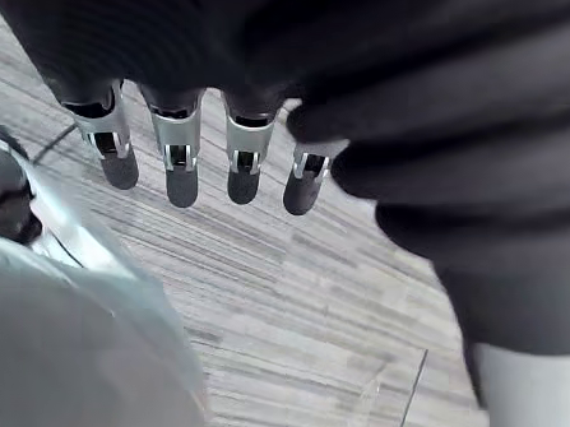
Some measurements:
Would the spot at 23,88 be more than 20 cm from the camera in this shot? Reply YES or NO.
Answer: YES.
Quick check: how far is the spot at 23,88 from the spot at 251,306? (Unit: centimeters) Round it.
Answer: 48 cm.
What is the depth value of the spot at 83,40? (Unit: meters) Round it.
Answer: 0.08 m.
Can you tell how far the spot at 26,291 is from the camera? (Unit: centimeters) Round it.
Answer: 14 cm.
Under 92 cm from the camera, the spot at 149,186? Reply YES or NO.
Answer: YES.
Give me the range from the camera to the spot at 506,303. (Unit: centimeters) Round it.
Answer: 9 cm.
